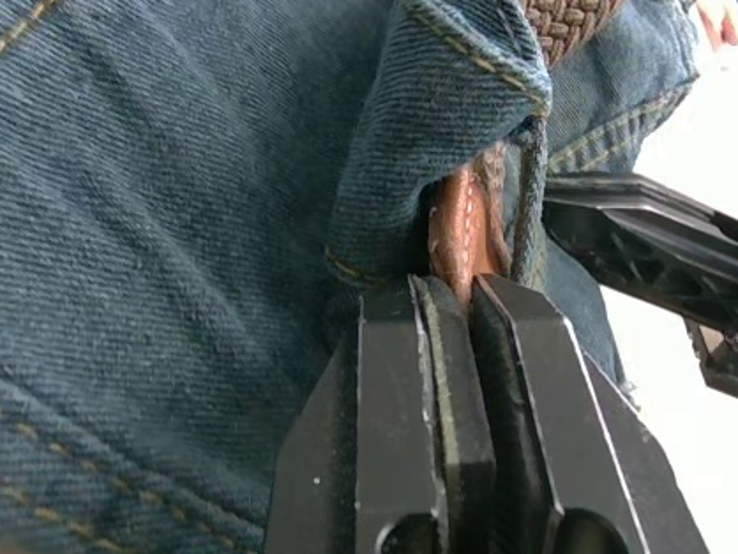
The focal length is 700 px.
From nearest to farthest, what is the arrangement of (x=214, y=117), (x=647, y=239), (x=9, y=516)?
(x=9, y=516)
(x=214, y=117)
(x=647, y=239)

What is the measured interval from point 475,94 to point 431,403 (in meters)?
0.044

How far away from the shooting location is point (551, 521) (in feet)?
0.182

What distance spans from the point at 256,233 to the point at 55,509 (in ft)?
0.148

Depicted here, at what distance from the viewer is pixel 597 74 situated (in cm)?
20.1

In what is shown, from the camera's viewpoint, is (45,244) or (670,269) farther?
(670,269)

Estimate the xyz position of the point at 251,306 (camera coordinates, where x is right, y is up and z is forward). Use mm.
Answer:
(-16, -4, 100)

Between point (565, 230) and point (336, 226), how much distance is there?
0.326ft

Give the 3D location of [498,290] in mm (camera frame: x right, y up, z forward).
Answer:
(16, -2, 85)

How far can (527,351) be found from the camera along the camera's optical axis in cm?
7.0

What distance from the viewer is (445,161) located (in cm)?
9.5

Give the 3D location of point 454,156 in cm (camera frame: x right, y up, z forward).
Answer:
(1.2, 1.6, 9.4)

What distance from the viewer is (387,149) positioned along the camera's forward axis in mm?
97

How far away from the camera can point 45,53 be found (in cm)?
8.7

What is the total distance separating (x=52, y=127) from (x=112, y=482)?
0.138 ft

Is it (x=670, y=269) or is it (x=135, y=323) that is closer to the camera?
(x=135, y=323)

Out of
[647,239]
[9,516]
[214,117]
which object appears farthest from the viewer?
[647,239]

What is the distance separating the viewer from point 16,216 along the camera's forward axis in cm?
7.9

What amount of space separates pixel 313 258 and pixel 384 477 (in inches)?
2.28

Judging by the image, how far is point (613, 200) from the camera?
183mm

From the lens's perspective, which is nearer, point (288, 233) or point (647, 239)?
point (288, 233)

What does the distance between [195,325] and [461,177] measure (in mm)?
41

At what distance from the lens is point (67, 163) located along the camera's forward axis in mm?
86
